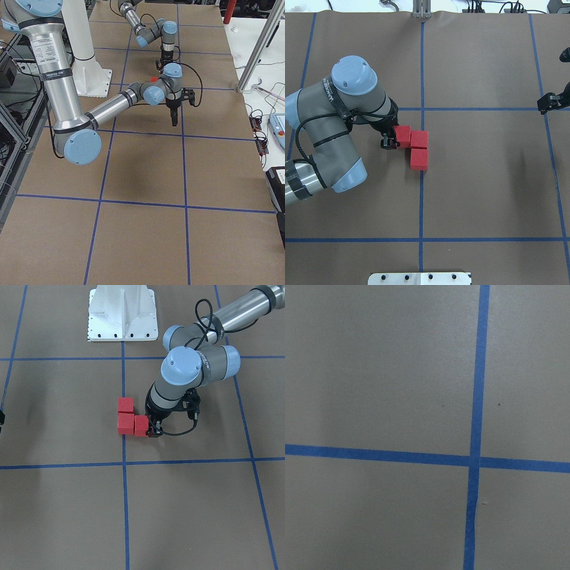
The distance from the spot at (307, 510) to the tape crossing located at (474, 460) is 6.5 inches.
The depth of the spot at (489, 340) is 10.8 inches.
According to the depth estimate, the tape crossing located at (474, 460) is 10.4 inches from the camera.
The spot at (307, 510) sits 10.3 inches from the camera.
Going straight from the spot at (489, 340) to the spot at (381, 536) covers 8.6 inches.
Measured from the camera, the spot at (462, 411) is 10.6 inches away.
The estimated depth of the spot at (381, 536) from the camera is 10.2 inches.
